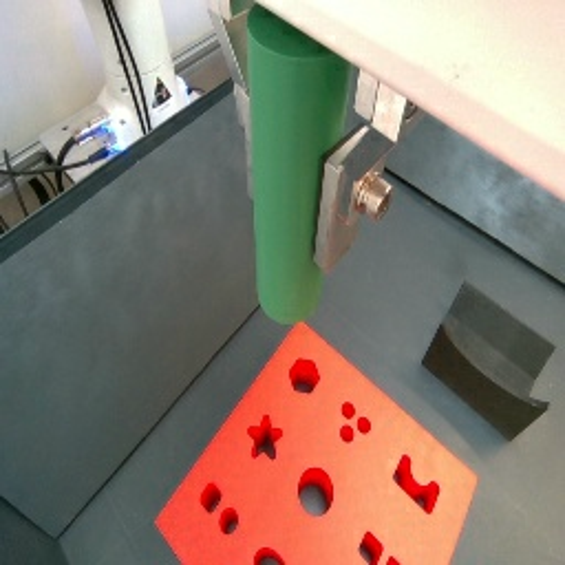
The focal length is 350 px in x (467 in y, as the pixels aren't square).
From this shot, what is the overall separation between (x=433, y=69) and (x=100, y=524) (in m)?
0.445

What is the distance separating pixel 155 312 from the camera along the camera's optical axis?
0.423 m

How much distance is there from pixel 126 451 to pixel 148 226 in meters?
0.202

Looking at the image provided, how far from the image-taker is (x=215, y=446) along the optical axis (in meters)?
0.363

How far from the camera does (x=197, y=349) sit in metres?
0.452

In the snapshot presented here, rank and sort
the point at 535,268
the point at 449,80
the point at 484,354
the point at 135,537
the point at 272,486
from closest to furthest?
1. the point at 449,80
2. the point at 272,486
3. the point at 135,537
4. the point at 484,354
5. the point at 535,268

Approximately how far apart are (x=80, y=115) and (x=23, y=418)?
554mm

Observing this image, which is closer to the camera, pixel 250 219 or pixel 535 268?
pixel 250 219

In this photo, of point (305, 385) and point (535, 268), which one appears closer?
point (305, 385)

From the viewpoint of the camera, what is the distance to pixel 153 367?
0.422 meters

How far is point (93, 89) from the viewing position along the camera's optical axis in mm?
846

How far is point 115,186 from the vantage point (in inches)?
15.63

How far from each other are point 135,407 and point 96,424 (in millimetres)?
44

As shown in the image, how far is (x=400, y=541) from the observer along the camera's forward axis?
0.319 meters

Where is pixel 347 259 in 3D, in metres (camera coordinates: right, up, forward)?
(0.113, 0.030, 0.544)

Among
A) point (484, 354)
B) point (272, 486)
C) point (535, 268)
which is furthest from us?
point (535, 268)

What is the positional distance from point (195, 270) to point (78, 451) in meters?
0.203

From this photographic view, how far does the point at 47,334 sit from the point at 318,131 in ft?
1.199

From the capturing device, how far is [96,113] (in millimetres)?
713

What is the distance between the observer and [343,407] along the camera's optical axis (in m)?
0.388

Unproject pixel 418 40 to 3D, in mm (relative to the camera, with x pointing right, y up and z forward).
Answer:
(29, 37, 69)

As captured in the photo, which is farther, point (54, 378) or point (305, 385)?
point (305, 385)

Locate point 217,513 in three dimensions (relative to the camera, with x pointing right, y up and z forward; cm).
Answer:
(-5.7, -16.6, 33.4)
